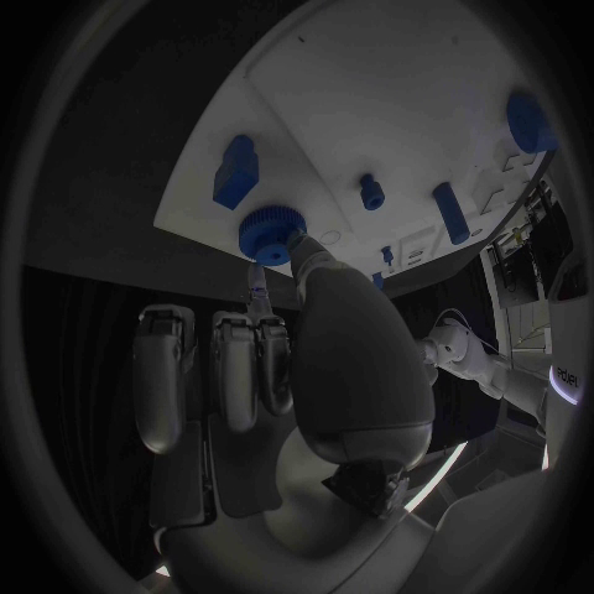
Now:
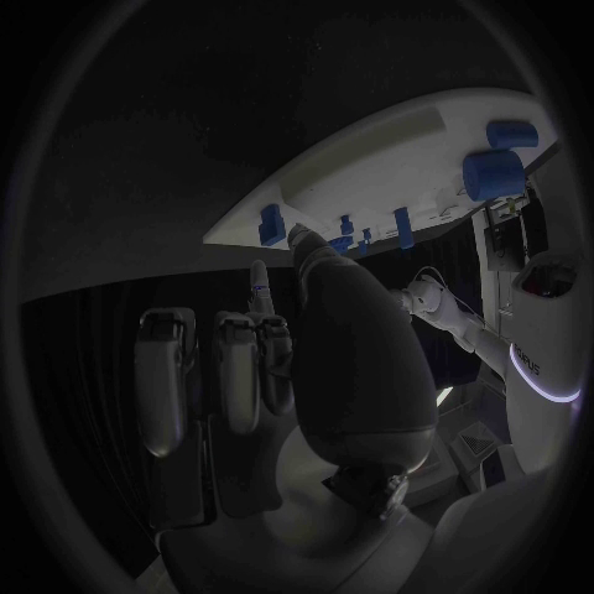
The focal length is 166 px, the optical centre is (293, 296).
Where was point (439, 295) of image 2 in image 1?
[466, 339]
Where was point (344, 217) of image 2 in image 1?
[366, 178]
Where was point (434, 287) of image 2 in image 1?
[461, 331]
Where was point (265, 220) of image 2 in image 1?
[227, 164]
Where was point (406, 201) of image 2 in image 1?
[452, 166]
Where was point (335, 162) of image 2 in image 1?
[343, 3]
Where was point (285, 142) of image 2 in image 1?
[256, 0]
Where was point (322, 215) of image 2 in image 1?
[329, 165]
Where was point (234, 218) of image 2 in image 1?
[185, 170]
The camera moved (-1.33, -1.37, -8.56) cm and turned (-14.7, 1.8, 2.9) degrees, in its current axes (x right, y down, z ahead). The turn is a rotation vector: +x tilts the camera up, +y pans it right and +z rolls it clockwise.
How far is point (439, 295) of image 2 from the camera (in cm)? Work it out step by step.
Match in image 1: (466, 339)
Lens distortion: too large to triangulate
Depth ~ 40.6 cm
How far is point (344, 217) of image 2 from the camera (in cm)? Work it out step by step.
Match in image 1: (366, 178)
Lens distortion: too large to triangulate
Depth ~ 15.4 cm
